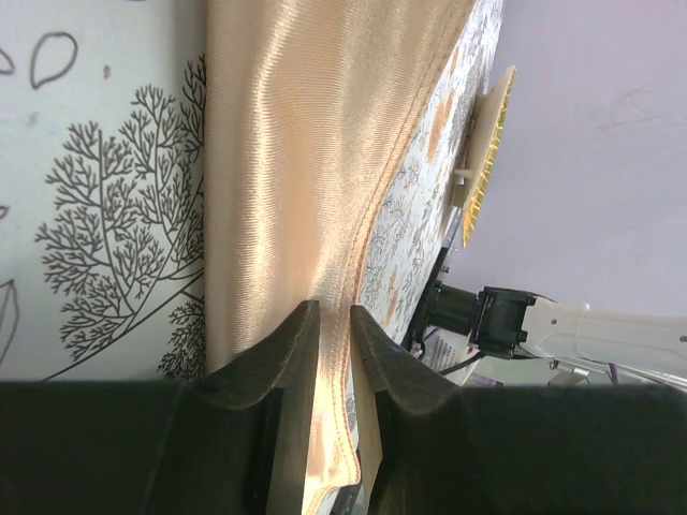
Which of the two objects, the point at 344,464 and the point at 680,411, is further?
the point at 344,464

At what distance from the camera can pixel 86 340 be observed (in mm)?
70

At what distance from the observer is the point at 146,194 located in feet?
0.244

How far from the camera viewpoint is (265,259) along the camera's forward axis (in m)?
0.102

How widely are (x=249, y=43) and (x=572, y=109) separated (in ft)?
2.230

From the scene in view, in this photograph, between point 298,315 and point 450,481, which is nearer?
point 450,481

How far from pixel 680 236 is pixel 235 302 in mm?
795

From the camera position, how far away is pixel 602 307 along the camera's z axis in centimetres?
77.9

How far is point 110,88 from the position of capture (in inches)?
2.45

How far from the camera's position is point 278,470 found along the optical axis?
61 mm

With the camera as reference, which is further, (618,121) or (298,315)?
(618,121)

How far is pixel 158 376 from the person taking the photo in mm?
90

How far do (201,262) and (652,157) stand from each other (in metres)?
0.733

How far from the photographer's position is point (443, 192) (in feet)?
1.511

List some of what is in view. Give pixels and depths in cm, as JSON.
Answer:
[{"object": "cloth", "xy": [291, 141], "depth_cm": 10.1}]

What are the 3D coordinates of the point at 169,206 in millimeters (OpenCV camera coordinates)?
(-32, -10, 80)

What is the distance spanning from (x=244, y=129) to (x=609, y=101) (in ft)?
2.246

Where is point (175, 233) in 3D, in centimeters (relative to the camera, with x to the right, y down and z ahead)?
(-3.2, -0.6, 8.4)
